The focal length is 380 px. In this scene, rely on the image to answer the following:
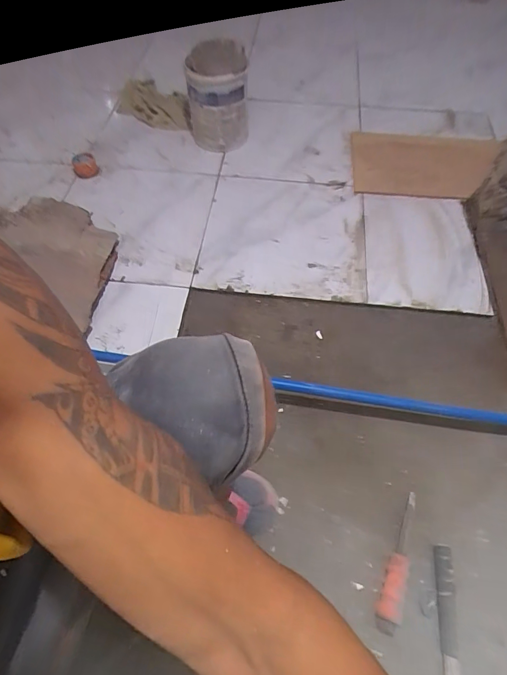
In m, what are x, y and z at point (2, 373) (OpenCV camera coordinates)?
(-0.106, 0.015, 0.160)

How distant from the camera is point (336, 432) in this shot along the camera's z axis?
704 millimetres

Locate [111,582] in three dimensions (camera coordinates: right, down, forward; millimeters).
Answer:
(-64, 111, 172)

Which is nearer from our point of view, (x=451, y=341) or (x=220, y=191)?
(x=451, y=341)

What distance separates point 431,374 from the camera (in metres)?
0.74

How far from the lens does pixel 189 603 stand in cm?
18.0

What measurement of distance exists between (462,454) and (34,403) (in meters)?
0.71

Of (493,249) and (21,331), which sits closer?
(21,331)

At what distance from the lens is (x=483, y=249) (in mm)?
885

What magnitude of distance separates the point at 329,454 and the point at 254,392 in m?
0.48

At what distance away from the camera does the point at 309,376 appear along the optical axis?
0.78 metres

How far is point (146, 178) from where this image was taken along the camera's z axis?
1084mm

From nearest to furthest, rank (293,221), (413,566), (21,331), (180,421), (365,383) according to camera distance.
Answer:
(21,331)
(180,421)
(413,566)
(365,383)
(293,221)

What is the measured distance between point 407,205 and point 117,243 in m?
0.76

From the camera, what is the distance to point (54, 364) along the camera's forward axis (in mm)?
175

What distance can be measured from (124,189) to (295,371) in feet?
2.46

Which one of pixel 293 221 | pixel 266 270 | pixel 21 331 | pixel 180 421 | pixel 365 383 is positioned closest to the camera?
pixel 21 331

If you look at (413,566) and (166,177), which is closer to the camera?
(413,566)

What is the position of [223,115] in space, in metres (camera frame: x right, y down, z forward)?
(-0.082, -0.613, 1.048)

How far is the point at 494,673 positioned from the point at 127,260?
98.3cm

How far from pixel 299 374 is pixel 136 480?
616mm

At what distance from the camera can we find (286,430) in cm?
70.8

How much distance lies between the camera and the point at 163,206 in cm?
103.7
